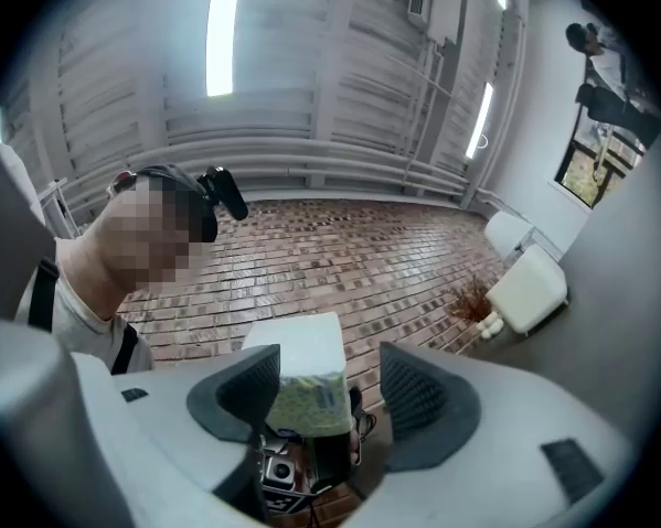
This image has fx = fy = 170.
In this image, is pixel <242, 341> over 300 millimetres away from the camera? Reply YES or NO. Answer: YES.
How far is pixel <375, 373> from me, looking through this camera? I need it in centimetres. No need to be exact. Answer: 50 centimetres.
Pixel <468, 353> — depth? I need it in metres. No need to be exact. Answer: 0.56 metres.
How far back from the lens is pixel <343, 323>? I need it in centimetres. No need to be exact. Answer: 61 centimetres.
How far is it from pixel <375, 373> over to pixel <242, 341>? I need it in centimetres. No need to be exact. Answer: 47 centimetres.
